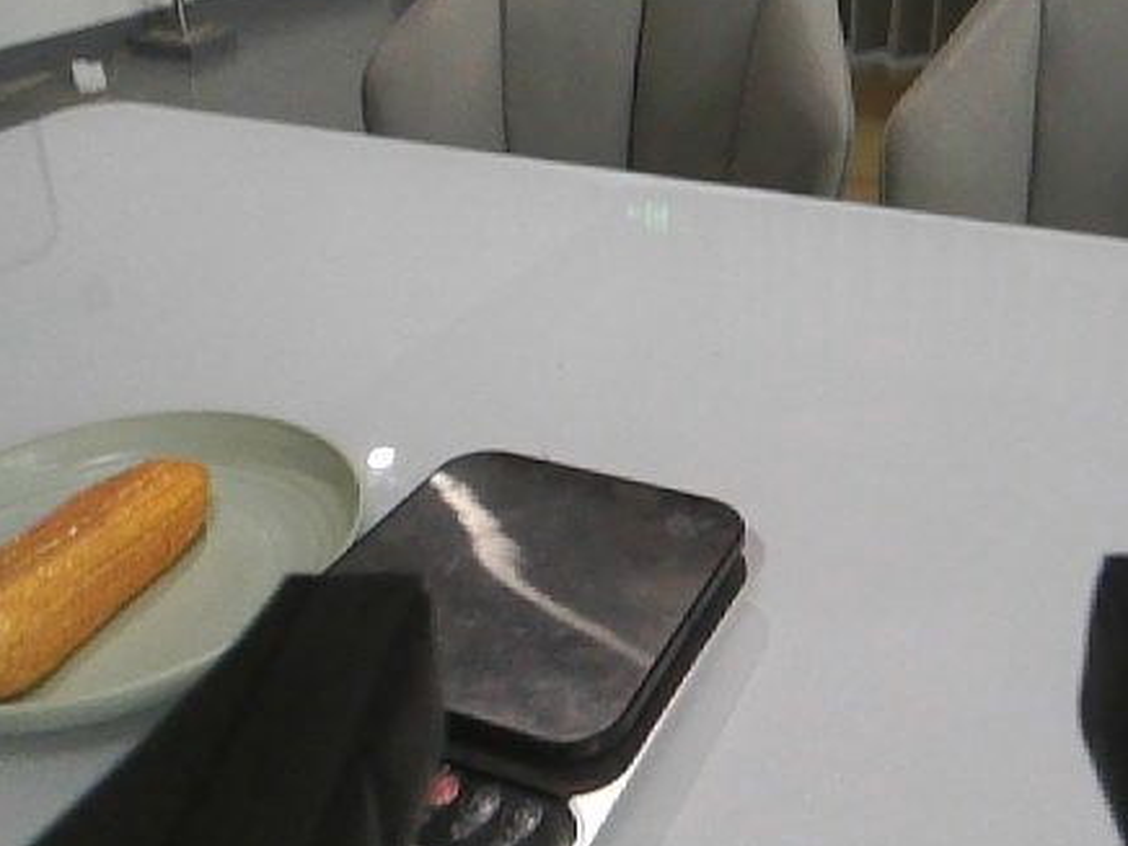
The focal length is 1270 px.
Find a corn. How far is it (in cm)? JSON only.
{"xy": [6, 622], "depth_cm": 44.8}
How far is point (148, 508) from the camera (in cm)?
51.0
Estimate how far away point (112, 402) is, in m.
0.670
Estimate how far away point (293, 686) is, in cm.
9.1
